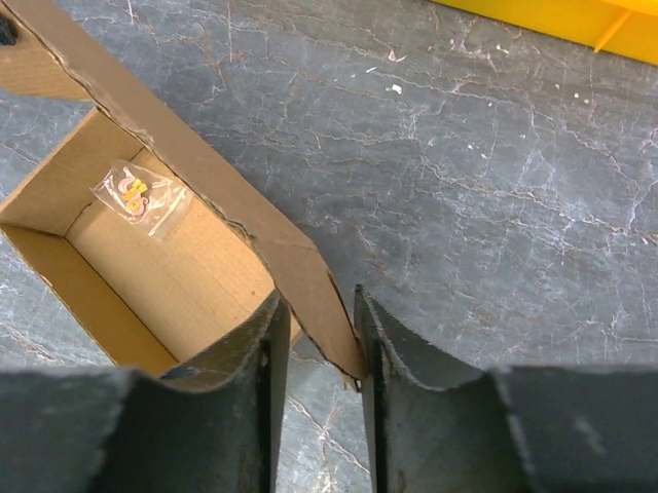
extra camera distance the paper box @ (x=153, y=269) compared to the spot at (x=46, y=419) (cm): 24
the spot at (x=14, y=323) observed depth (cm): 28
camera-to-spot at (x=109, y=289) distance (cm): 27
